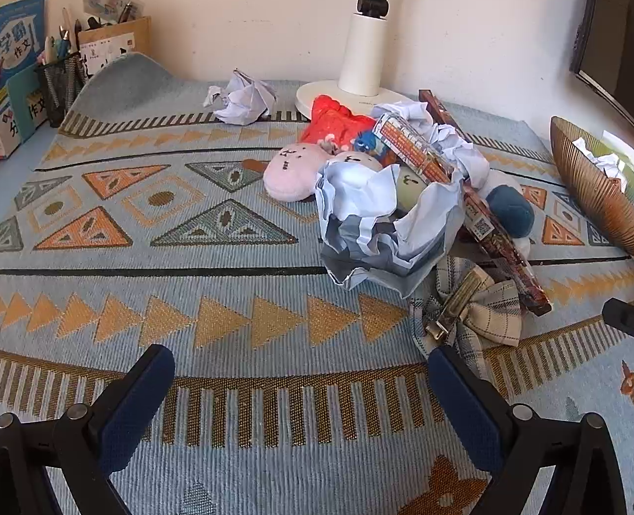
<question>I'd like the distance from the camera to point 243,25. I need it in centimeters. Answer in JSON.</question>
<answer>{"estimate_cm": 29.6}</answer>
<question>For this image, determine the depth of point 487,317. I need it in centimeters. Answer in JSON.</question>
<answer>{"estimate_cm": 14.1}</answer>
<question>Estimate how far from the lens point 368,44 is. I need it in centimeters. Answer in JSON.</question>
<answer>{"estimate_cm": 27.1}</answer>
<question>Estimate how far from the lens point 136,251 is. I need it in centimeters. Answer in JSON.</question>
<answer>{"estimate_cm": 15.4}</answer>
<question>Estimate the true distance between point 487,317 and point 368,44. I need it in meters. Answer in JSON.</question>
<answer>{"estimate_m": 0.296}</answer>
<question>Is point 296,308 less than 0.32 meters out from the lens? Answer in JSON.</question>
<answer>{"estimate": true}</answer>
